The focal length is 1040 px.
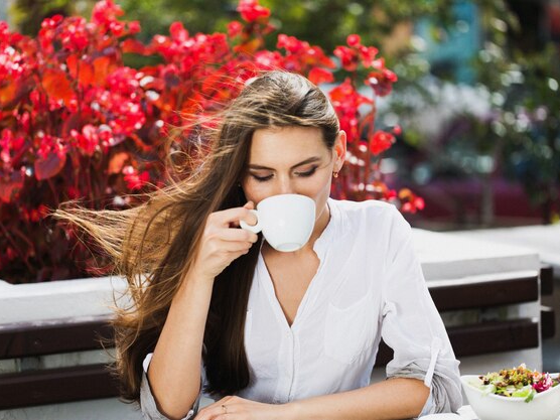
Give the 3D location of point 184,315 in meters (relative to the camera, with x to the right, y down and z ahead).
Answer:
(-0.19, 0.21, 2.10)

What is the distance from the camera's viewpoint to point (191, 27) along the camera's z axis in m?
8.23

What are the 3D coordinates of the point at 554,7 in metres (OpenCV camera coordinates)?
(4.99, -3.68, 18.99)

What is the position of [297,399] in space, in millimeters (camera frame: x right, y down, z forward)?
(37, 401, 2211)

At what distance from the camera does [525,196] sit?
419 inches

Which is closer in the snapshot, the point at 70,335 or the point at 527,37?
the point at 70,335

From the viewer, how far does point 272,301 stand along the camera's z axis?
221 centimetres

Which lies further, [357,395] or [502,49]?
[502,49]

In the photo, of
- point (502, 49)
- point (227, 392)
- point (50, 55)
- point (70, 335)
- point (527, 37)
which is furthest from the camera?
point (527, 37)

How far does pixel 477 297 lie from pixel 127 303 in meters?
1.07

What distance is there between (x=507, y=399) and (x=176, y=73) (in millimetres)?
2092

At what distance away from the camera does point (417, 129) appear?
9237 mm

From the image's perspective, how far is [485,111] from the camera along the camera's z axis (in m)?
10.3

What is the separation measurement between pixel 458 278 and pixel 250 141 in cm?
137

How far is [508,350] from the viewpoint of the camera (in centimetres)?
322

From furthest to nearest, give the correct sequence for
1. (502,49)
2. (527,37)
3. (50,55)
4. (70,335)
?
(527,37)
(502,49)
(50,55)
(70,335)

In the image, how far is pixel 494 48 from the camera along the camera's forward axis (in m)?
8.75

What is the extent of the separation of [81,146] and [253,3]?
98cm

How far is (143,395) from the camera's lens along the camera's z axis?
7.26ft

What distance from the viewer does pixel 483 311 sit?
3.26 m

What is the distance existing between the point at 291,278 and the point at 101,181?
1.35 meters

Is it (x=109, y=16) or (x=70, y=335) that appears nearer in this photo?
(x=70, y=335)

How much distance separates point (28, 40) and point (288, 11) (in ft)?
14.9
